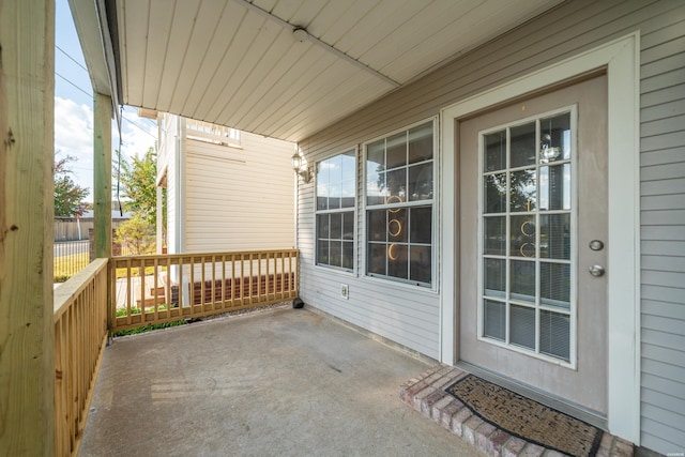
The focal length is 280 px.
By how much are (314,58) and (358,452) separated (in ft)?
9.18

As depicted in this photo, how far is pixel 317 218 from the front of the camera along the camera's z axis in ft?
13.8

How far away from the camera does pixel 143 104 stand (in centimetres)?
312

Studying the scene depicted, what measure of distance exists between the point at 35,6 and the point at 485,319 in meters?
2.85

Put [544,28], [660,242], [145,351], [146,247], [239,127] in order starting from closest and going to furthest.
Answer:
[660,242]
[544,28]
[145,351]
[239,127]
[146,247]

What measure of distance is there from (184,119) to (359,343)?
455 cm

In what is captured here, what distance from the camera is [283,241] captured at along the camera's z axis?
612 centimetres

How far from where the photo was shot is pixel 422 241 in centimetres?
272

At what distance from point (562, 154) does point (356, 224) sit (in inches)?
81.7

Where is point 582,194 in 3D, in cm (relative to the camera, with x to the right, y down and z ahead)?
(152, -22, 179)

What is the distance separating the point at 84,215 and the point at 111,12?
46.2 feet

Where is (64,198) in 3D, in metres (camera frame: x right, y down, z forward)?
(-6.56, -0.71, 6.69)

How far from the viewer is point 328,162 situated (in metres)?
4.02

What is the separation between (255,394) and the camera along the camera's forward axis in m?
2.10

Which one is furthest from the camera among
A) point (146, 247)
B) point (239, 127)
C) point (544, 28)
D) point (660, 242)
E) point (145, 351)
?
point (146, 247)

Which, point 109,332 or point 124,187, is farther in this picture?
point 124,187

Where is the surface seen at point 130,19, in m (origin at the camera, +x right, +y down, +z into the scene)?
(-1.43, -1.40, 1.90)

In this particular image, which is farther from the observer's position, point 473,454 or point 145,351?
point 145,351

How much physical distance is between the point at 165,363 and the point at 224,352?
0.49m

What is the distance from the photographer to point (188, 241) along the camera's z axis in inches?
191

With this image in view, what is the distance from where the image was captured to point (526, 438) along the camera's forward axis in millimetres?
1548

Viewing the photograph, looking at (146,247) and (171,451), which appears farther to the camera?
(146,247)

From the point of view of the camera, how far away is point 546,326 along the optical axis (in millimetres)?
1940
